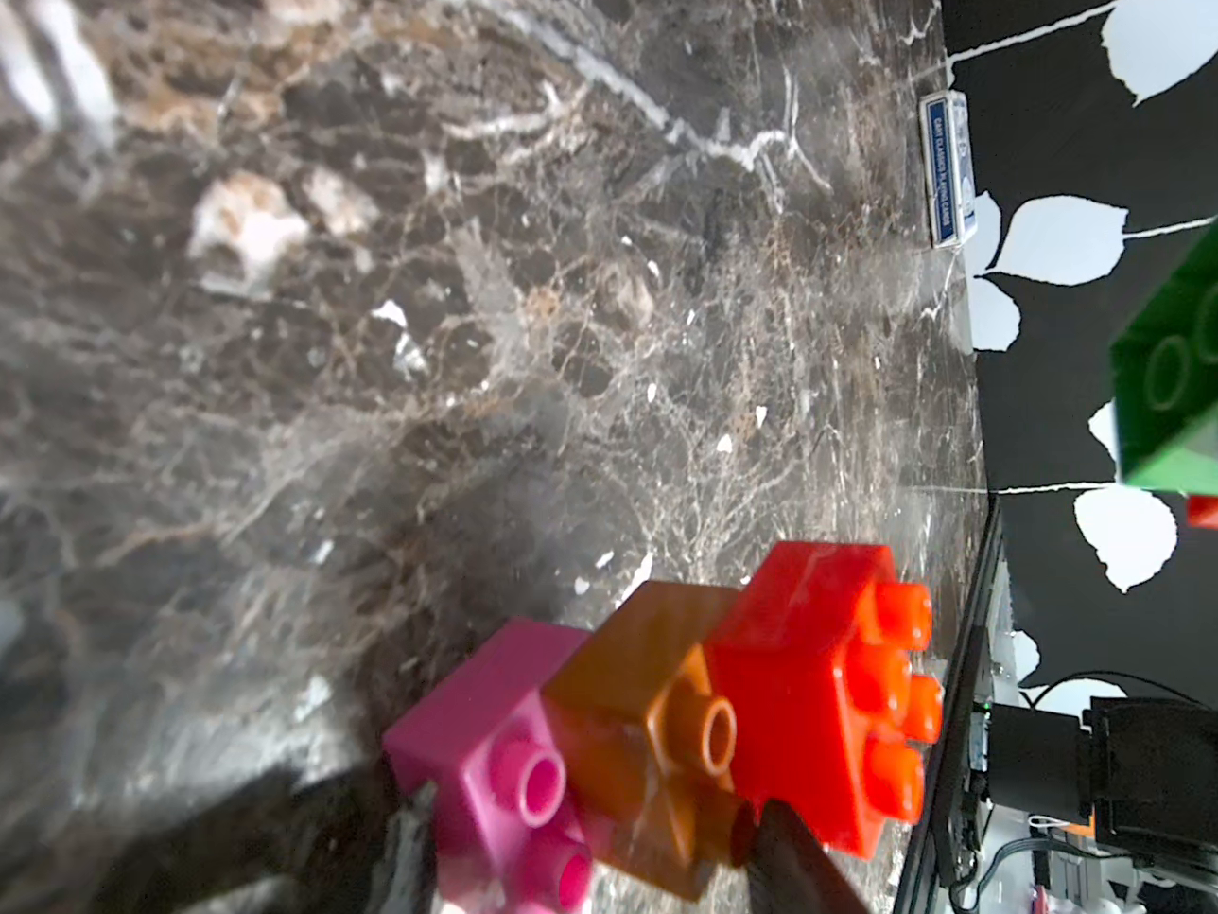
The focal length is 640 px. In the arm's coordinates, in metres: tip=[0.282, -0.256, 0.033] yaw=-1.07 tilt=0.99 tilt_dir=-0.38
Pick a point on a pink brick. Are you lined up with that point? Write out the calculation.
Pink brick: at (514, 866)
Going straight down, the gripper lands at: (578, 828)
Error right in the picture ≈ -0.010 m
Error up in the picture ≈ -0.003 m
Picture right, in the arm's axes = (cos(yaw), sin(yaw)) = (cos(-1.07), sin(-1.07)) = (0.480, -0.877)
Picture up, in the arm's axes = (-sin(yaw), cos(yaw)) = (0.877, 0.480)
Move = error right × picture right + error up × picture up = -0.010 × (0.480, -0.877) + (-0.003) × (0.877, 0.480) = (-0.007, 0.007) m
Target = tip + move = (0.282, -0.256) + (-0.007, 0.007) = (0.275, -0.249) m
Length of the move = √((-0.007)² + 0.007²) = 0.010 m
Lined up (within 0.02 m)? 0.010 < 0.02, so yes
